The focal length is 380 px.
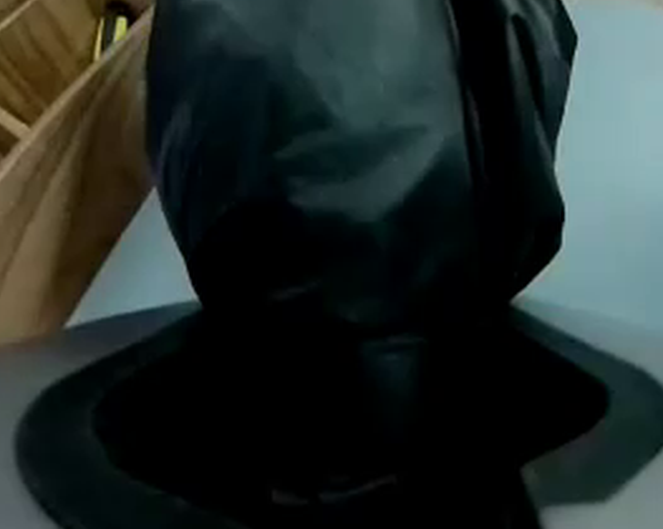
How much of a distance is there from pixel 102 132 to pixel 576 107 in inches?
9.45

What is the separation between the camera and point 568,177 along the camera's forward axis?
16.5 centimetres

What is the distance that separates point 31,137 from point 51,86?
65 mm

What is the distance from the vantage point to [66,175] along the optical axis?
0.14 m

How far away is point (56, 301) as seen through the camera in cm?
15.8

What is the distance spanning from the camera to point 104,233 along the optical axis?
0.554ft

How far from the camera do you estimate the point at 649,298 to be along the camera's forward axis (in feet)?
0.47

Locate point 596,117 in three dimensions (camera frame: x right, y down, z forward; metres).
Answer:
(0.147, -0.070, 0.171)

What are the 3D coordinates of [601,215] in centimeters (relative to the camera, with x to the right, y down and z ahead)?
(12.6, -1.4, 15.7)

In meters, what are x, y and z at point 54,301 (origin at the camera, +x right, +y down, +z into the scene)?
(-0.120, 0.024, 0.157)

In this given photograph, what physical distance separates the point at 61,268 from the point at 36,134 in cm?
6.1

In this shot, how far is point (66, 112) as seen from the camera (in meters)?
0.12

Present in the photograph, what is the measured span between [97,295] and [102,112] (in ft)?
0.28

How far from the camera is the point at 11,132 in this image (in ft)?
0.38

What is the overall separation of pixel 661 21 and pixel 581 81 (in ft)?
0.36

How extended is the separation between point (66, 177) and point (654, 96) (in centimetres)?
30.8

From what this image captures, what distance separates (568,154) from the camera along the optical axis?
168mm

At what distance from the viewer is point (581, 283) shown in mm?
152
